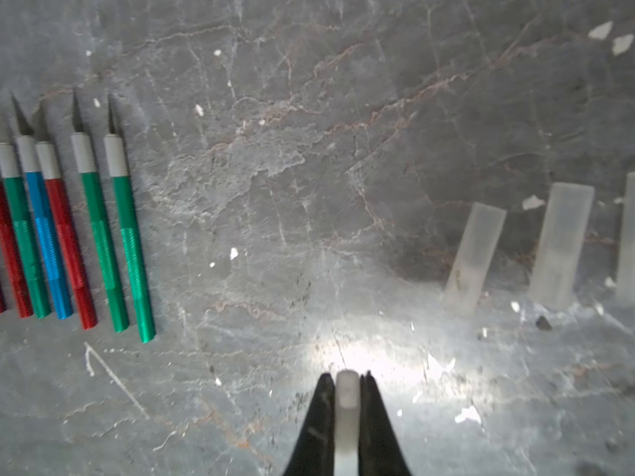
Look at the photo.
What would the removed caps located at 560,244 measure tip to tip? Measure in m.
0.045 metres
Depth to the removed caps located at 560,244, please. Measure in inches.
4.1 inches
